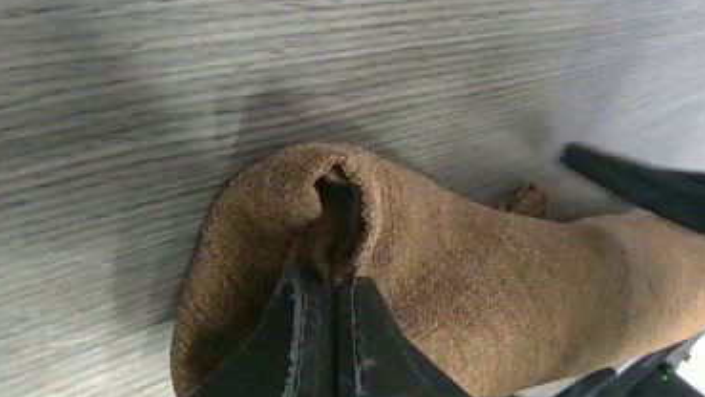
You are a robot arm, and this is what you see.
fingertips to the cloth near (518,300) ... 5 cm.
